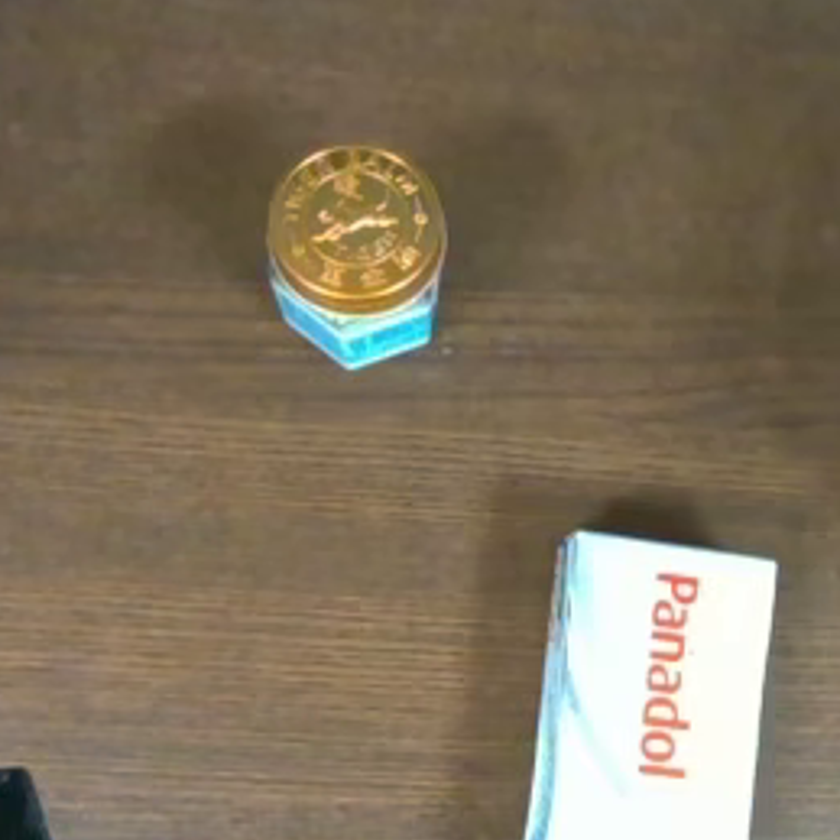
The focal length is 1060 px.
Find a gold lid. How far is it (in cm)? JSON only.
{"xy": [355, 248], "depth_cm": 23.8}
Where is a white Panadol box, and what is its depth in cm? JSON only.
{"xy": [647, 789], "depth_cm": 23.8}
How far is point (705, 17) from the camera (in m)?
0.323
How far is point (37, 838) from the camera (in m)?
0.094
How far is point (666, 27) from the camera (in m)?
0.321
